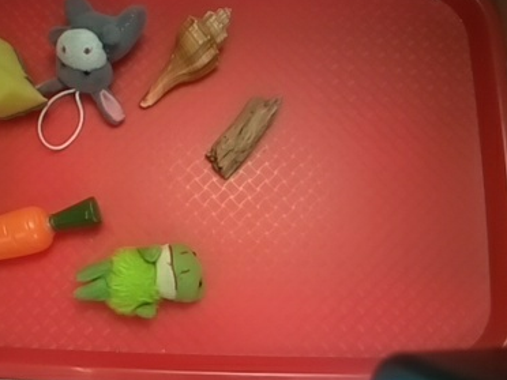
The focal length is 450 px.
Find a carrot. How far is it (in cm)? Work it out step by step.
Position in the image: (15, 233)
Opposite edges: (2, 216), (12, 257)
Size in pixels = √((12 - 2)² + (257 - 216)²) = 42 px
Actual size ≈ 2.7 cm
Depth = focal length × actual size / size in pixels = 450 × 2.7 / 42 = 28.9 cm
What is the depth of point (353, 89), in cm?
32.5
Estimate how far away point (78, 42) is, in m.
0.299
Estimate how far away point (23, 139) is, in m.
0.314
